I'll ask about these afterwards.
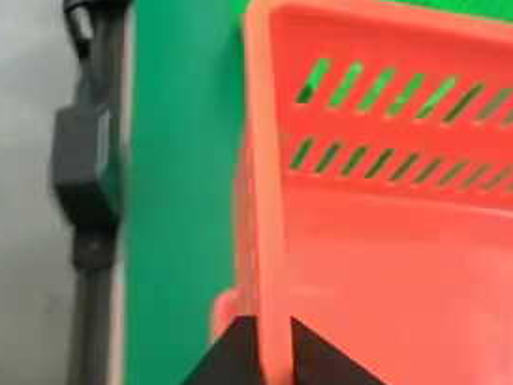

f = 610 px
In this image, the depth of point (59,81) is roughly 136.2 centimeters.
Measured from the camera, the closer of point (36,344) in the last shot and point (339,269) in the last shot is point (339,269) in the last shot.
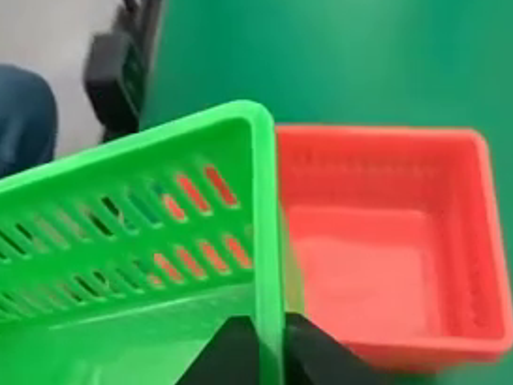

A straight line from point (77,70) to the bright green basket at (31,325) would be 149.7 centimeters long.
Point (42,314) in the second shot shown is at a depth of 18.8 centimeters.
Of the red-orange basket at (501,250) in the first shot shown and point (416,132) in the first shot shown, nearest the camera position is point (416,132) in the first shot shown.
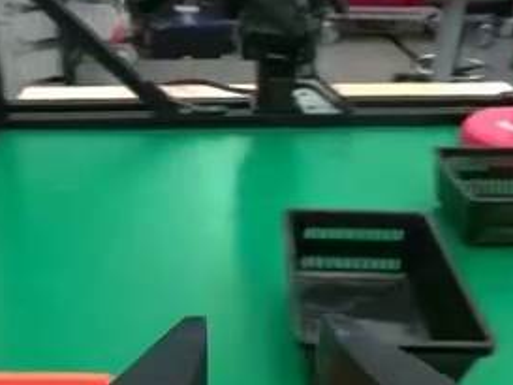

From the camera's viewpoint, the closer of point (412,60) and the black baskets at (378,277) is the black baskets at (378,277).
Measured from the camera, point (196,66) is 345.4 centimeters away.
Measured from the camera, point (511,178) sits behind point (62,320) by 19.1 centimeters.
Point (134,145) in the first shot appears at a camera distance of 33.8 centimeters.
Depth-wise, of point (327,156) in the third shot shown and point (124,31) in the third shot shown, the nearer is point (327,156) in the third shot shown.
